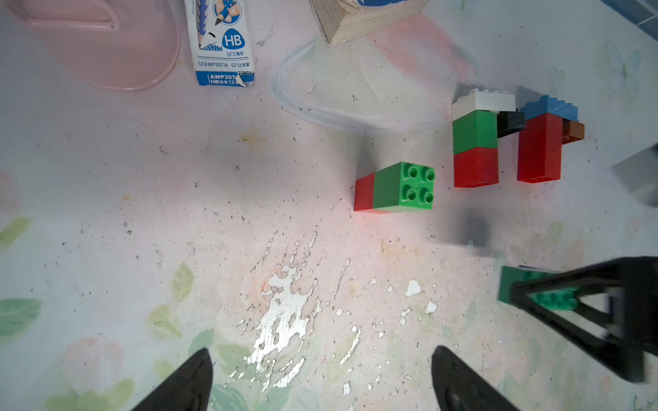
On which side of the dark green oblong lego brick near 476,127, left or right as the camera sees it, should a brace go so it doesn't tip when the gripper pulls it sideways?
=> Left.
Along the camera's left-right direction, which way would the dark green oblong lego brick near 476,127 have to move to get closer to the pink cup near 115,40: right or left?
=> Left.
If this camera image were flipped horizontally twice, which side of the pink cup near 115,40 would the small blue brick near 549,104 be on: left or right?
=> Right.
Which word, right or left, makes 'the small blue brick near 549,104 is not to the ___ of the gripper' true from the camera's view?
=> Left.
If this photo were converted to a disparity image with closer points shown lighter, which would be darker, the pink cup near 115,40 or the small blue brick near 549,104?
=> The small blue brick.
